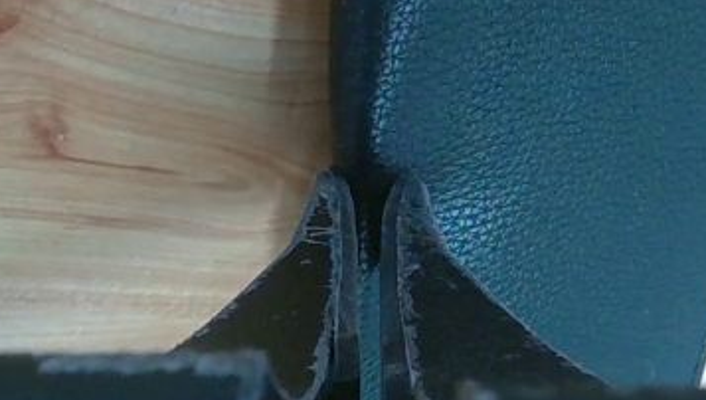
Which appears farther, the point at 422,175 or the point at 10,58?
the point at 422,175

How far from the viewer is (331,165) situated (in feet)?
0.47

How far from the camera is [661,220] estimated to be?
182 millimetres

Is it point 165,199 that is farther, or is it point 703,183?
point 703,183

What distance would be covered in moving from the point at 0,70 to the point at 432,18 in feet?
0.21

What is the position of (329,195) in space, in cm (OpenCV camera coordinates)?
(-0.4, -0.1, 13.2)

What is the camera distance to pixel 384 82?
5.29 inches

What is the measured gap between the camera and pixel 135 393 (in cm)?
3.5

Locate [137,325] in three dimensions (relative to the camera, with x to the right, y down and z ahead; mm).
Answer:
(-37, 21, 153)

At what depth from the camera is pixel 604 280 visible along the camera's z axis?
0.18m

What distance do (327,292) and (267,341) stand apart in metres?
0.01

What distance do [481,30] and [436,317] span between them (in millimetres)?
64

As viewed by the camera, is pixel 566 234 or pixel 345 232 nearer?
pixel 345 232

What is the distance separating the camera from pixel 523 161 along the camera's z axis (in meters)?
0.15

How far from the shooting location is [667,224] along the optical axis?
18.4 cm

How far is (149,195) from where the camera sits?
0.14 metres

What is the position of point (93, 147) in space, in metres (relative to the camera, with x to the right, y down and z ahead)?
(-0.039, -0.008, 0.131)

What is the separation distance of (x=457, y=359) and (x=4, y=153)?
0.08m

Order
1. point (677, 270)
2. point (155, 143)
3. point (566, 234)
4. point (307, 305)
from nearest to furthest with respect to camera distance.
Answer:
1. point (307, 305)
2. point (155, 143)
3. point (566, 234)
4. point (677, 270)

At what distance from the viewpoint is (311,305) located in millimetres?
92

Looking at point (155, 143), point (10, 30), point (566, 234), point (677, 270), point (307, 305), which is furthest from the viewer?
point (677, 270)

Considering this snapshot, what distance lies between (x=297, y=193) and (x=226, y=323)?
73 mm

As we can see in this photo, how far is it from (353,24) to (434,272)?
4.8 cm
